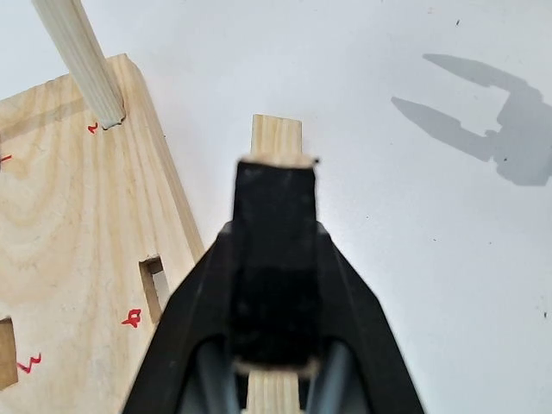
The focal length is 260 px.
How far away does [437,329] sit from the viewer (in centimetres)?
14.7

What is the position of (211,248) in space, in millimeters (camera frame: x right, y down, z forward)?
(-20, 11, 83)

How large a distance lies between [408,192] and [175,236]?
5.95 inches

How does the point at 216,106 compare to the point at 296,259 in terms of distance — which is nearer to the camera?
the point at 296,259

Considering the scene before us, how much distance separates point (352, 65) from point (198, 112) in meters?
0.13

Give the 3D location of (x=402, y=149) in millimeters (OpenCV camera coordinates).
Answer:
(92, -46, 189)

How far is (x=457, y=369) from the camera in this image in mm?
140

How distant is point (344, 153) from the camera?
0.19 meters

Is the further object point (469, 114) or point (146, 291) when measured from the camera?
point (469, 114)

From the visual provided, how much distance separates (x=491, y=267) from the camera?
0.518 ft

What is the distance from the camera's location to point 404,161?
0.608 feet

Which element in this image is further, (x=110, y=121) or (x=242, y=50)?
(x=242, y=50)

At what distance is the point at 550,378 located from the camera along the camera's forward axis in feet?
0.45

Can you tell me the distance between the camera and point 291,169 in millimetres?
92

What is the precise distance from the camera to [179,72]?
217 mm

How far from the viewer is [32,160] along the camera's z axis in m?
0.16

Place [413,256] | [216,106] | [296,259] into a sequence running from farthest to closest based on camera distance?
1. [216,106]
2. [413,256]
3. [296,259]

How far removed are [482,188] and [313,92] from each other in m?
0.14

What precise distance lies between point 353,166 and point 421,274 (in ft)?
0.27

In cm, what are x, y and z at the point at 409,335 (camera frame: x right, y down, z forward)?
(7.6, 6.8, 14.7)

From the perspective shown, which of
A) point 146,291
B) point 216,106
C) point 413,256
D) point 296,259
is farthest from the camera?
point 216,106

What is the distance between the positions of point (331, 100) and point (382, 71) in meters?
0.05

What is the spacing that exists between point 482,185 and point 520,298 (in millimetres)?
73
